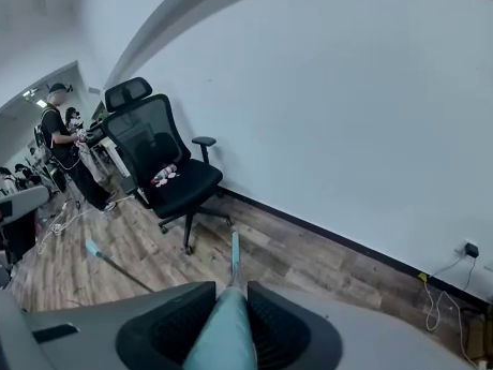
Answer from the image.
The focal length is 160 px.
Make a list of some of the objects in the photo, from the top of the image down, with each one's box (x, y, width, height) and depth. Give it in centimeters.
black office chair: [102, 77, 131, 177], 103.4 cm
red and white item: [151, 164, 26, 23], 116.8 cm

